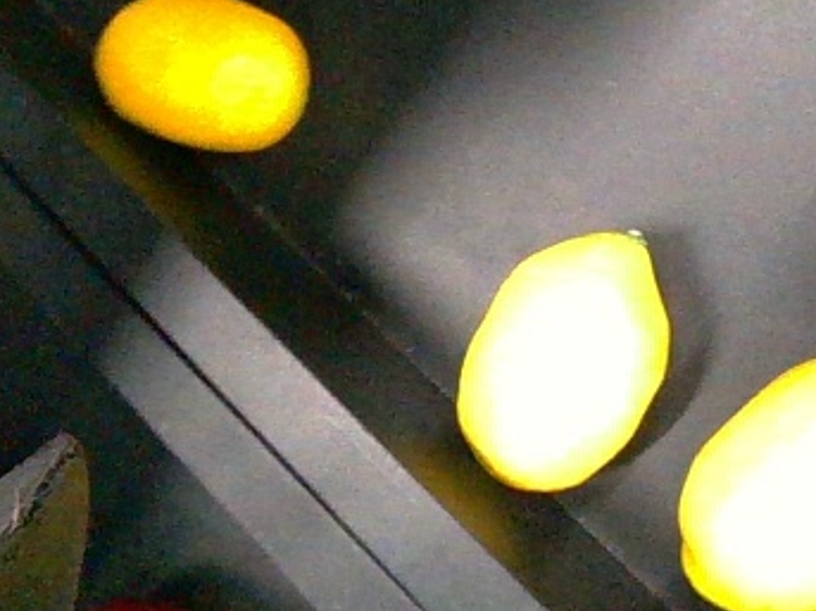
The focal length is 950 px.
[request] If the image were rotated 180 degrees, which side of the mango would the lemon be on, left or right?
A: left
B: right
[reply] A
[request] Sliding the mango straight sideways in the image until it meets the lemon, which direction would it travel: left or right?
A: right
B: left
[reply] A
